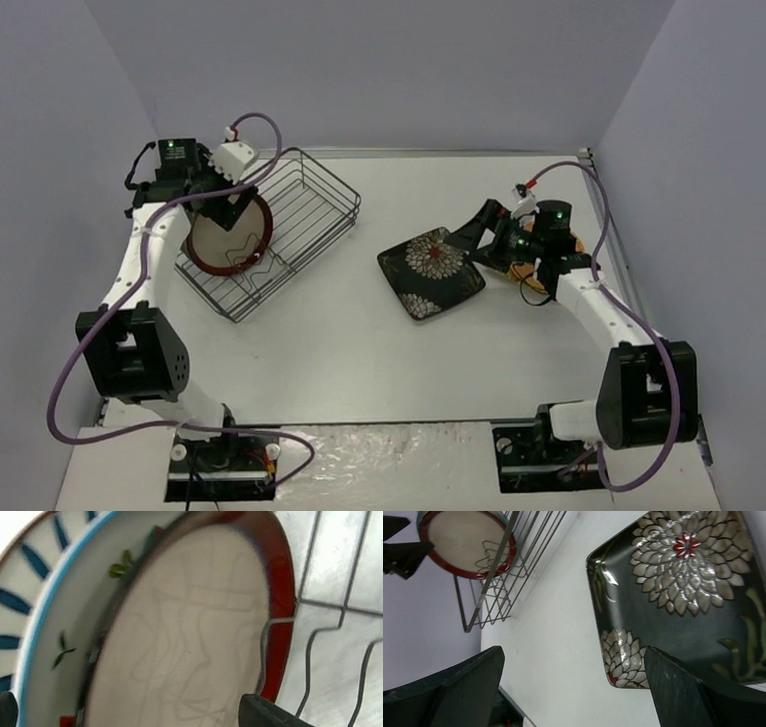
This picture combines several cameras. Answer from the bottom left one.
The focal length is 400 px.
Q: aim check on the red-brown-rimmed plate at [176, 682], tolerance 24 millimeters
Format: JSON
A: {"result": false}
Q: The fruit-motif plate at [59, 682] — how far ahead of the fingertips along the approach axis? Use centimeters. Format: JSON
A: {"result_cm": 2.8}
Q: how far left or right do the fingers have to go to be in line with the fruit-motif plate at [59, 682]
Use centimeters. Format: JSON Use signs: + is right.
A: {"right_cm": -3.3}
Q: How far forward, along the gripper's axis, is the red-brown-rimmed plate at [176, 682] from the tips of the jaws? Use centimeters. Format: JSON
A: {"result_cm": 4.8}
